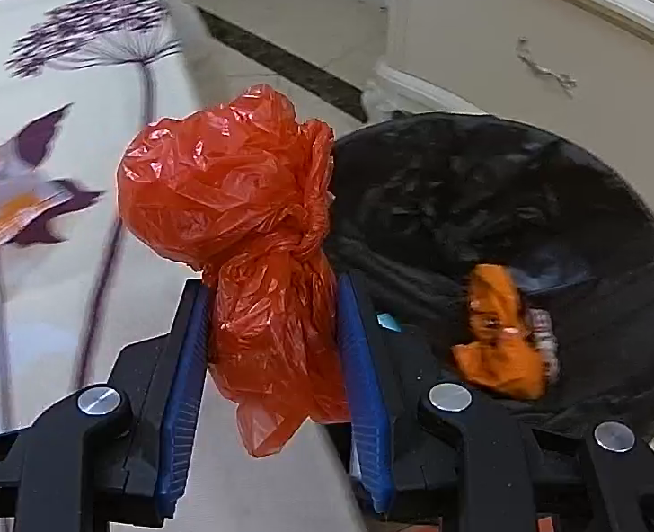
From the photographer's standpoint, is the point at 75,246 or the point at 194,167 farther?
the point at 75,246

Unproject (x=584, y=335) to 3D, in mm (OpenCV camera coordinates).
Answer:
(166, 51, 329)

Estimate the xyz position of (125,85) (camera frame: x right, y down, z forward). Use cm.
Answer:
(-11.1, -9.7, 27.8)

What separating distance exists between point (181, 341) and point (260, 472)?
84 mm

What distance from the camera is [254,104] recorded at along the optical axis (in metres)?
0.12

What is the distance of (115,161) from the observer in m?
0.24

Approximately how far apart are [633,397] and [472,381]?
106mm

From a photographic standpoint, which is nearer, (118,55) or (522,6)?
(118,55)

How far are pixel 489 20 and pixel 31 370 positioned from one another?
0.87m

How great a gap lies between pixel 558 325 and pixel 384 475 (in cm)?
31.5

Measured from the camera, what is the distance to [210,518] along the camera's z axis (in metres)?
0.15

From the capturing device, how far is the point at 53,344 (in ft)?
0.60

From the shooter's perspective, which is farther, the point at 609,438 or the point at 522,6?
the point at 522,6

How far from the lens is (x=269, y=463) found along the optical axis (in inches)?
6.43

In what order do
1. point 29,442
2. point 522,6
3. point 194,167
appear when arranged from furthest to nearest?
point 522,6 → point 194,167 → point 29,442

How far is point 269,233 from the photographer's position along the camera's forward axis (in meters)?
0.12

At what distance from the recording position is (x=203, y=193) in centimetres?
11.4

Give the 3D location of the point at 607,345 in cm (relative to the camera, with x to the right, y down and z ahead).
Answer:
(17.3, 5.6, 30.9)

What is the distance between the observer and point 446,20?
89.2cm

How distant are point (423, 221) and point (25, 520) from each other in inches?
15.34

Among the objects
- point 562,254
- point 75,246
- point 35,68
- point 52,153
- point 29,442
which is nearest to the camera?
point 29,442

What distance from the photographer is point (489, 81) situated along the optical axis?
3.001ft
